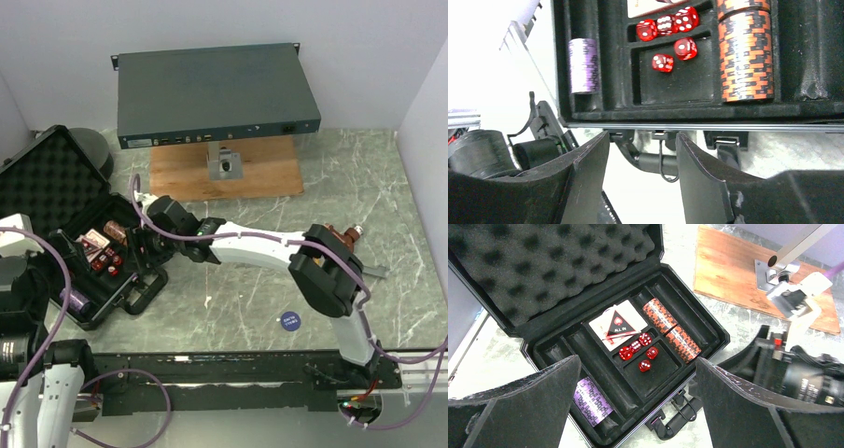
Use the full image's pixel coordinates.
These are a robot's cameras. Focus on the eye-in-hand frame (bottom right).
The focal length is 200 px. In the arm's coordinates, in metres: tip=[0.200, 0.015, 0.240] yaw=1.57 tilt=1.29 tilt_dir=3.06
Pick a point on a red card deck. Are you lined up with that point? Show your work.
Red card deck: at (616, 323)
Going straight down, the gripper lands at: (608, 393)
Offset right in the picture: about 0.003 m
Offset up in the picture: about 0.117 m
Picture right, in the arm's axes = (cos(yaw), sin(yaw)) = (cos(1.57), sin(1.57)) = (0.001, 1.000)
Picture up, in the arm's axes = (-sin(yaw), cos(yaw)) = (-1.000, 0.001)
Move = offset right * picture right + offset up * picture up = 0.003 * (0.001, 1.000) + 0.117 * (-1.000, 0.001) = (-0.117, 0.003) m
New position = tip + move = (0.200, 0.015) + (-0.117, 0.003) = (0.083, 0.018) m
Length of the move = sqrt((-0.117)^2 + 0.003^2) = 0.117 m
Lined up (within 0.02 m)? 0.117 >= 0.02, so no
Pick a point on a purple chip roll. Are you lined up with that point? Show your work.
Purple chip roll: at (590, 401)
Going straight down, the gripper lands at: (608, 393)
Offset right in the picture: about -0.029 m
Offset up in the picture: about -0.016 m
Picture right, in the arm's axes = (cos(yaw), sin(yaw)) = (cos(1.57), sin(1.57)) = (0.001, 1.000)
Picture up, in the arm's axes = (-sin(yaw), cos(yaw)) = (-1.000, 0.001)
Move = offset right * picture right + offset up * picture up = -0.029 * (0.001, 1.000) + (-0.016) * (-1.000, 0.001) = (0.016, -0.029) m
New position = tip + move = (0.200, 0.015) + (0.016, -0.029) = (0.216, -0.014) m
Length of the move = sqrt(0.016^2 + (-0.029)^2) = 0.033 m
Lined up (within 0.02 m)? 0.033 >= 0.02, so no
